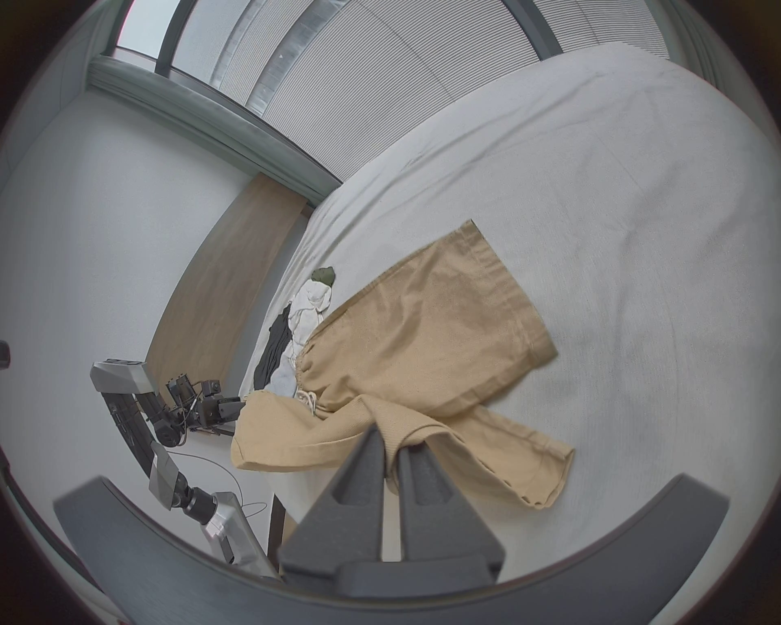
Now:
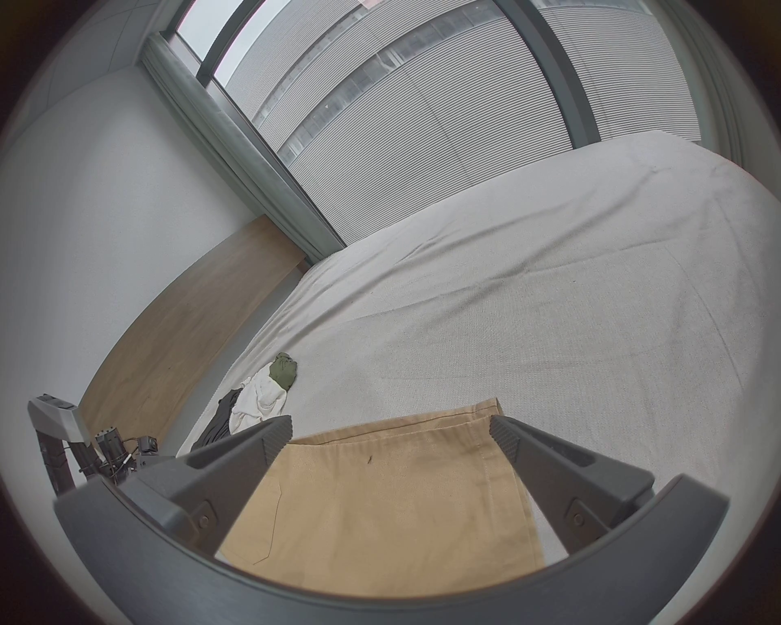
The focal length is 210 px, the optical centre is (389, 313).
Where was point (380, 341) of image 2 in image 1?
[395, 224]
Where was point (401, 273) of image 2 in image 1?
[400, 181]
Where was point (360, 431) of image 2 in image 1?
[394, 269]
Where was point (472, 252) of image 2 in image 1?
[450, 153]
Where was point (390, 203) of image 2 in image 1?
[376, 133]
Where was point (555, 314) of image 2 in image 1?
[504, 174]
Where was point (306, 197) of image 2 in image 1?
[295, 146]
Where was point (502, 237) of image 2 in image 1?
[472, 139]
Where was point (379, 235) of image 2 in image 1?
[373, 163]
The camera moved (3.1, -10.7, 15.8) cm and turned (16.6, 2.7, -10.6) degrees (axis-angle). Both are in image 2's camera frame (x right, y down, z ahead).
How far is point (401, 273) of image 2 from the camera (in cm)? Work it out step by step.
In image 1: (400, 181)
Lens distortion: too large to triangulate
Estimated depth ≈ 47.4 cm
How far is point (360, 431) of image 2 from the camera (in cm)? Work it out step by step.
In image 1: (394, 269)
Lens distortion: too large to triangulate
Estimated depth ≈ 22.7 cm
